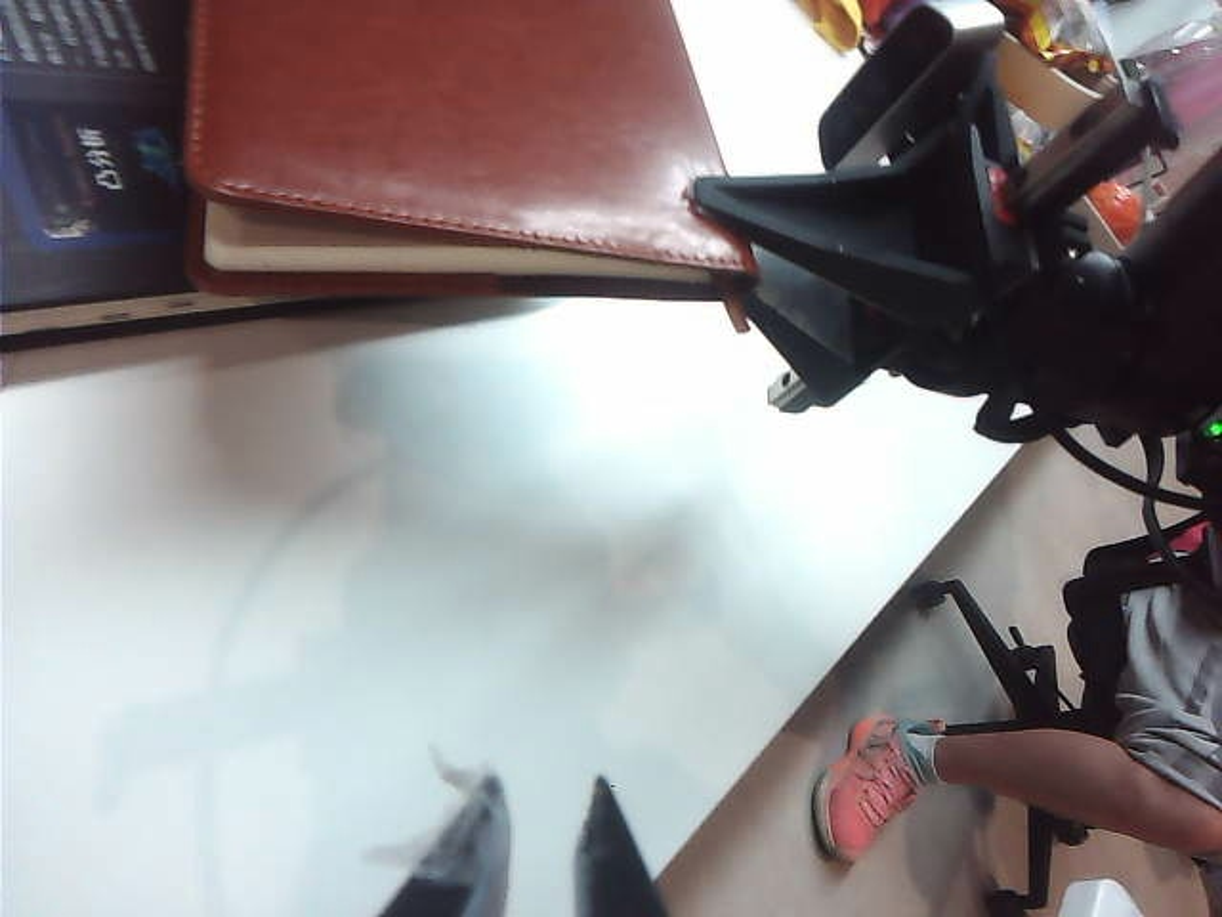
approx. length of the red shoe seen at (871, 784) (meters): 0.21
